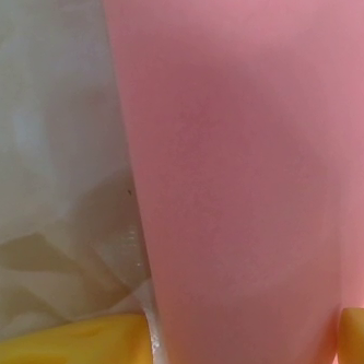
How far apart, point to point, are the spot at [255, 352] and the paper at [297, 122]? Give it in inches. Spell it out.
Two inches.

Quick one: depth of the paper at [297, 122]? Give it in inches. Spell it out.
Three inches.

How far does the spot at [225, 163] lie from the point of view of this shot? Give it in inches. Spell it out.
Three inches.

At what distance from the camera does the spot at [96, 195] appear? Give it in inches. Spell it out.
Three inches.

